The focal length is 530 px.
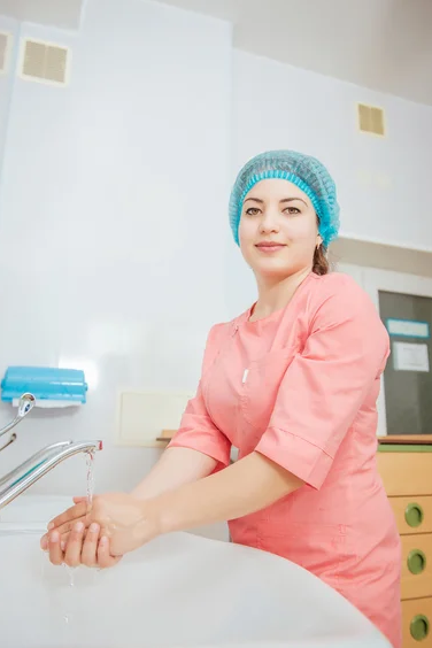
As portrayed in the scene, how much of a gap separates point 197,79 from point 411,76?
119cm

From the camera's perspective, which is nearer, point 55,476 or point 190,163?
point 55,476

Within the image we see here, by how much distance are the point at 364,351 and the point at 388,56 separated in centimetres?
240

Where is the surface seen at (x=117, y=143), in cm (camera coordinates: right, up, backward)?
(-40, 73, -214)

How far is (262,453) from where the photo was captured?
659 millimetres

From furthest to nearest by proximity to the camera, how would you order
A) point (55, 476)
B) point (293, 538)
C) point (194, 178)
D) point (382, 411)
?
1. point (382, 411)
2. point (194, 178)
3. point (55, 476)
4. point (293, 538)

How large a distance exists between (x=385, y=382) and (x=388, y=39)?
1.64 m

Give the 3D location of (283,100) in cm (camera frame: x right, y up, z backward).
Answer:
(33, 110, -261)

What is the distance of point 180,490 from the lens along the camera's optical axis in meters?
0.64

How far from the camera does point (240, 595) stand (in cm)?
55

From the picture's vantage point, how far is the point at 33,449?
1.82m

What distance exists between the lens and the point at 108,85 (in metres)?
2.18

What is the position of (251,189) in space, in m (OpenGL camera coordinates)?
(0.07, 0.25, -1.00)

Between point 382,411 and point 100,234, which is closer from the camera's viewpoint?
point 100,234

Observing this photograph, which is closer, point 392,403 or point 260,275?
point 260,275

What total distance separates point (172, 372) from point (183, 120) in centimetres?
108

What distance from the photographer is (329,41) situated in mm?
2519

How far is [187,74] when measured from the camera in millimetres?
2307

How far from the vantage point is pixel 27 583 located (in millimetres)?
665

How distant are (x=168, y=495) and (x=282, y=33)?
2434 mm

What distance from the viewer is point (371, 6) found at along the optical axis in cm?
231

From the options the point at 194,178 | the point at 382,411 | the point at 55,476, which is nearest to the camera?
the point at 55,476

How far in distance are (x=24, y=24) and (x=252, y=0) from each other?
96 cm
